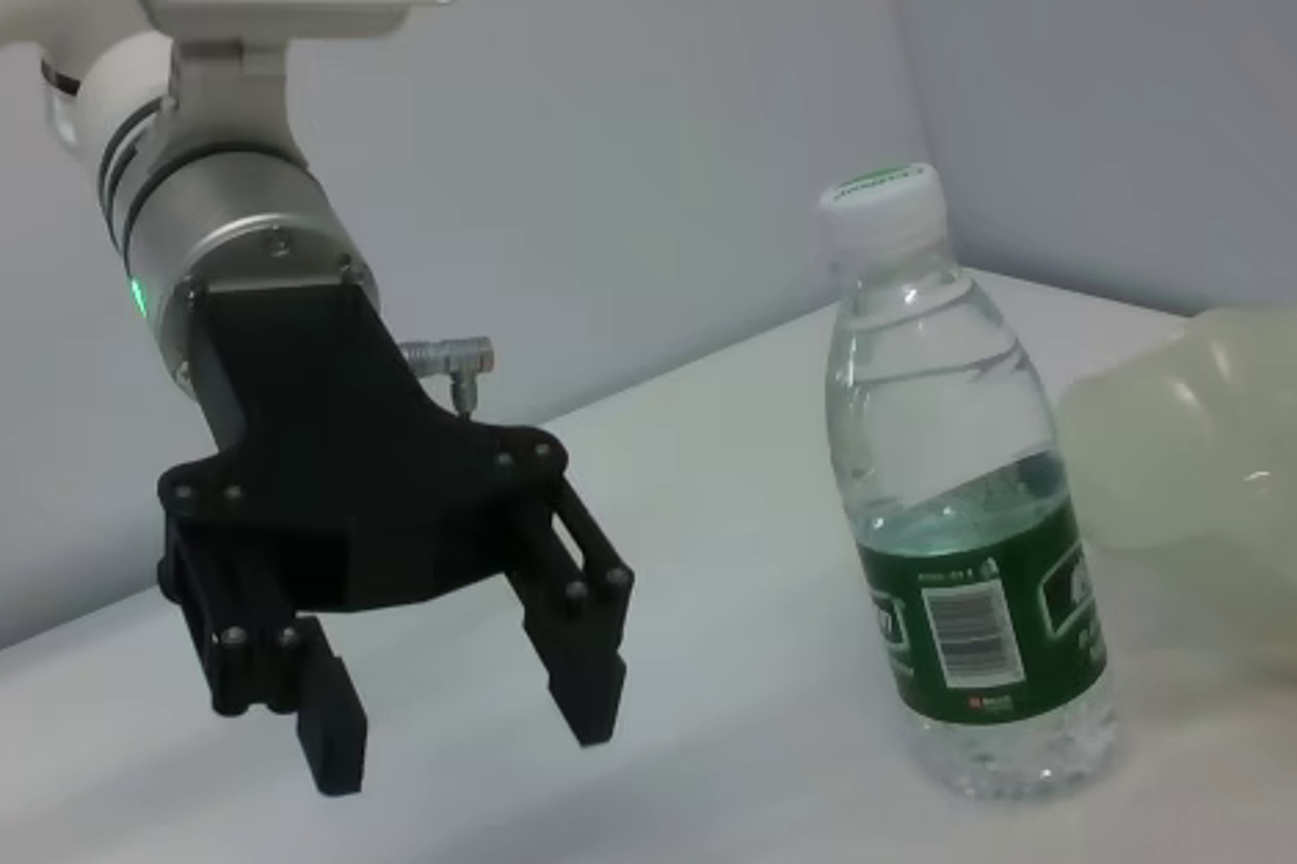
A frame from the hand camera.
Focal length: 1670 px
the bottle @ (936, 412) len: 0.181m.
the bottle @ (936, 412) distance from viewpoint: 0.440m.
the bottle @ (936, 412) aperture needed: 0.058m.
